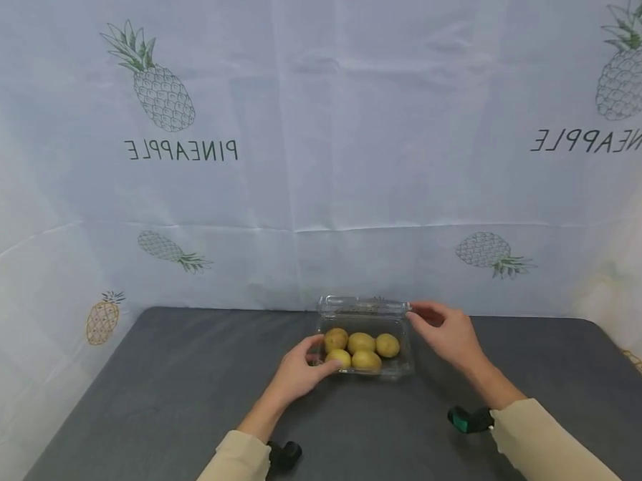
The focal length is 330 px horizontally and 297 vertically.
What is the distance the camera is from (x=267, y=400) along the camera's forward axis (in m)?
0.489

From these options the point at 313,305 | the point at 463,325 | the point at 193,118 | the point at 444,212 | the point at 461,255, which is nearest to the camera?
the point at 193,118

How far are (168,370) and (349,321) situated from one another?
37.0 centimetres

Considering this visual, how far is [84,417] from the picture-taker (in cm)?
56.0

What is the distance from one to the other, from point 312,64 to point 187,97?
184 mm

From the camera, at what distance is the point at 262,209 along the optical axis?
1.829ft

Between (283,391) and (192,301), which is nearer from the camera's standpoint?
(283,391)

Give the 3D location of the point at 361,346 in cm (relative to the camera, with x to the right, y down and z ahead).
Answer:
(7.7, 22.7, 64.3)

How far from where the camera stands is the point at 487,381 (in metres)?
0.465

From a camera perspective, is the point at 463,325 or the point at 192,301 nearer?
the point at 463,325

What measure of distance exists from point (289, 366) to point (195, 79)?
1.626ft

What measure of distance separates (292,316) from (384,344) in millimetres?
229

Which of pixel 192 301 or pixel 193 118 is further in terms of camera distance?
pixel 192 301

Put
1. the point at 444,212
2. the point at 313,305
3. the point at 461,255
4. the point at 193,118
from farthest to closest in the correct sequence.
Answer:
1. the point at 313,305
2. the point at 461,255
3. the point at 444,212
4. the point at 193,118

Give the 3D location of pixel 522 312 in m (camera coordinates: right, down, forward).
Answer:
(0.418, 0.167, 0.722)

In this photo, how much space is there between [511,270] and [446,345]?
26.0cm

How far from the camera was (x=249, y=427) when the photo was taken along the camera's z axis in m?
0.462

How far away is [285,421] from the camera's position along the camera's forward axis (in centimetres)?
53.6

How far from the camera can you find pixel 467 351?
49.7 centimetres

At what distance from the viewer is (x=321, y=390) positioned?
1.945 feet

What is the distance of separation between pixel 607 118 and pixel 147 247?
2.592 ft

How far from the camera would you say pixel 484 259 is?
0.648 meters

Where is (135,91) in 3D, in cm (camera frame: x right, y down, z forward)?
(-26.6, -23.6, 45.0)
